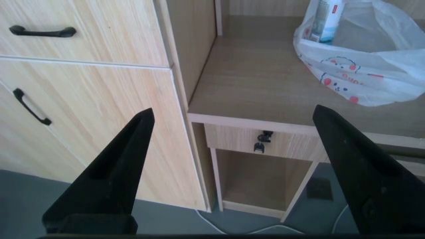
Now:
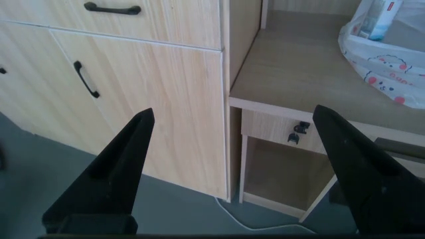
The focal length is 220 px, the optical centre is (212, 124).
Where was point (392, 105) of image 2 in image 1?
[347, 105]
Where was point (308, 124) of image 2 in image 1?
[271, 132]
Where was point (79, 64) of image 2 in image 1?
[20, 92]
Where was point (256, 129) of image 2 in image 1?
[222, 142]
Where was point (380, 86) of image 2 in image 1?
[335, 87]
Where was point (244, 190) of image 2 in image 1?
[223, 199]
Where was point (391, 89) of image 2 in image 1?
[345, 89]
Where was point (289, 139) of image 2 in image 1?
[255, 148]
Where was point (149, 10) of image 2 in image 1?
[85, 31]
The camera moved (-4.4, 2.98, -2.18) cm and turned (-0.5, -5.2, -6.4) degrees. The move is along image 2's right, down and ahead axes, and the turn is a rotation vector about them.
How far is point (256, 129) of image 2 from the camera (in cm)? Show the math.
Same point in image 1: (222, 142)
Lens distortion: small
Without the rotation = (222, 142) rotated by (0.5, 5.2, 6.4) degrees = (240, 142)
Parallax in x = 240 - 256 = -16 px
Pixels from centre = 240 - 212 = 28 px
Depth = (focal length * move right - pixels from centre * move ahead) / parallax = (220 * (-4.4) - 28 * (-2.18)) / (-16) = (-968 - (-61.04)) / (-16) = -906.96 / (-16) = 56.7 cm
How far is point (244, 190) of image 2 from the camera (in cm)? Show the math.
Same point in image 1: (223, 199)
Lens distortion: small
Without the rotation = (223, 199) rotated by (0.5, 5.2, 6.4) degrees = (235, 199)
Parallax in x = 235 - 244 = -9 px, too small to triangulate
Depth ~ 93.6 cm
